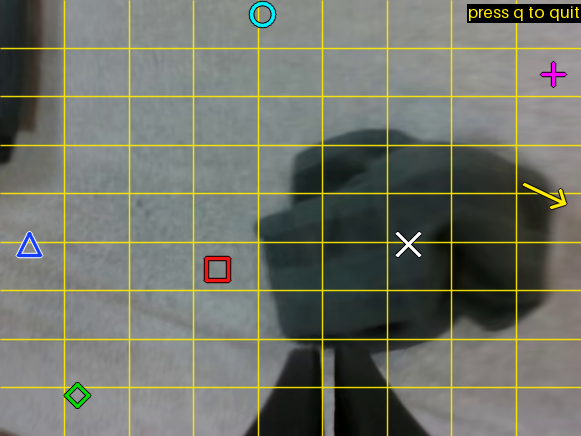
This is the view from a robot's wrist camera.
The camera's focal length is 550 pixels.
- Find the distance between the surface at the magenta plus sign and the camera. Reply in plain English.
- Roughly 275 mm.
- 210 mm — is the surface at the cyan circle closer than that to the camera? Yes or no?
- No
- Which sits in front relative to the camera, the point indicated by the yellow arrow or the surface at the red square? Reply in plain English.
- The point indicated by the yellow arrow is in front.
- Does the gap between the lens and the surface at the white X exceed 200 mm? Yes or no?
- Yes
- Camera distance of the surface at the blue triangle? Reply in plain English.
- The camera is 372 mm from the surface at the blue triangle.
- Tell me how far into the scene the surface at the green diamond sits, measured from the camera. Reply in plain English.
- Around 364 mm.
